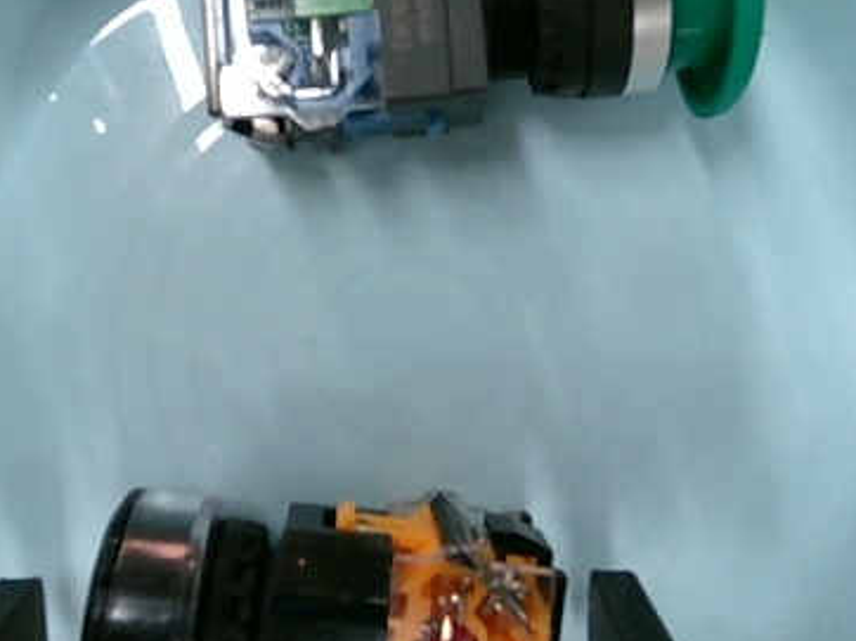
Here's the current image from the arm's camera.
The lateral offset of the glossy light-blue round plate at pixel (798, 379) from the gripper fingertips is 8.1 cm to the right.
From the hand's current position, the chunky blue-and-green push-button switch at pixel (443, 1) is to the right.
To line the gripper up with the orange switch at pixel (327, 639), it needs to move 0.3 cm to the right.
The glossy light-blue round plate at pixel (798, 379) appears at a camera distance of 15.5 cm.
